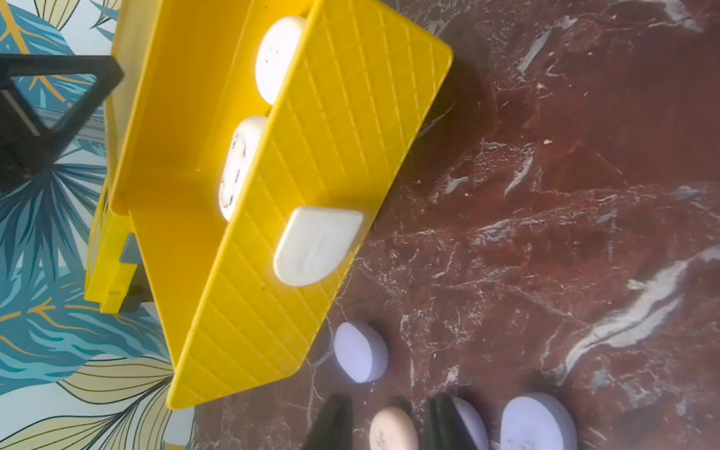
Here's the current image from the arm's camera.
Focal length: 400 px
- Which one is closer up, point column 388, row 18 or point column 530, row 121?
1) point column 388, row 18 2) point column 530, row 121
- 1
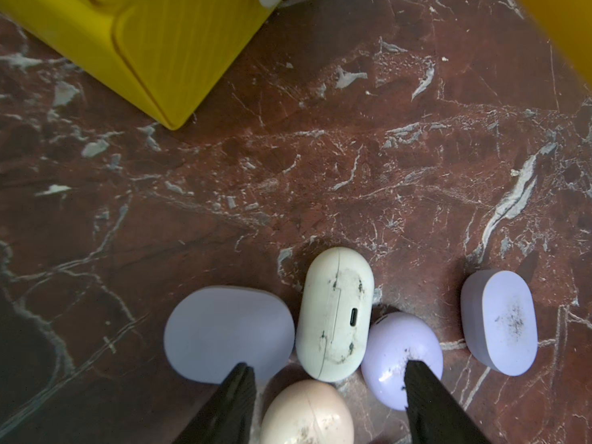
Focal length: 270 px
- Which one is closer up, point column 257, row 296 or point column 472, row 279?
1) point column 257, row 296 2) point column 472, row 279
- 1
